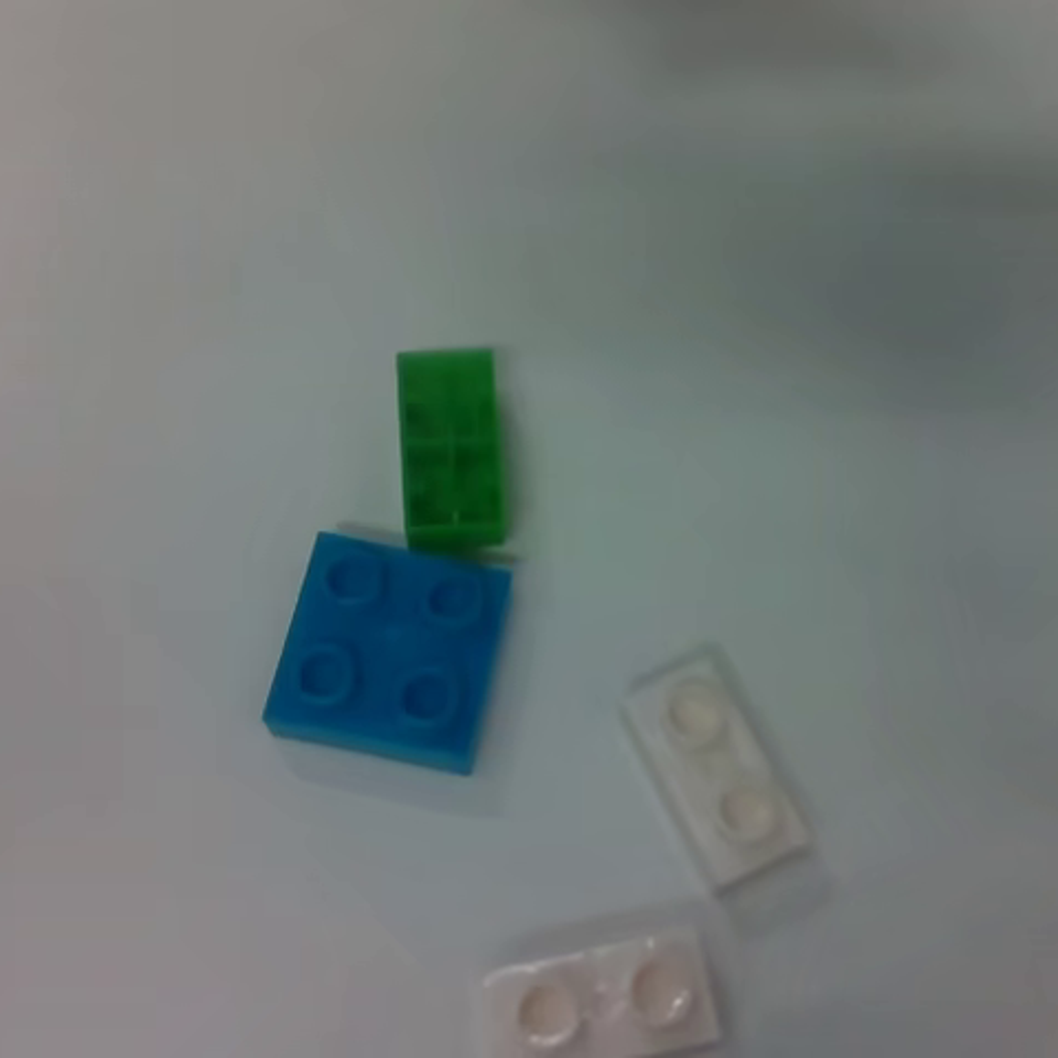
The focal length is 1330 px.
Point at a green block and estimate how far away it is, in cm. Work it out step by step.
Pixel: (450, 424)
Opposite edges: (446, 352), (458, 550)
Span in the image = √((458 - 446)² + (550 - 352)²) = 198 px
True span ≈ 3.3 cm
Depth = focal length · true span / span in the image = 1330 · 3.3 / 198 = 22.2 cm
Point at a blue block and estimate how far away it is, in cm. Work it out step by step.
Pixel: (395, 629)
Opposite edges: (289, 631), (490, 673)
Span in the image = √((490 - 289)² + (673 - 631)²) = 205 px
True span ≈ 3.0 cm
Depth = focal length · true span / span in the image = 1330 · 3.0 / 205 = 19.5 cm
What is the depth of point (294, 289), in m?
0.23
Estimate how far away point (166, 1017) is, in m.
0.18
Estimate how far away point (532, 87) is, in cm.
24.9
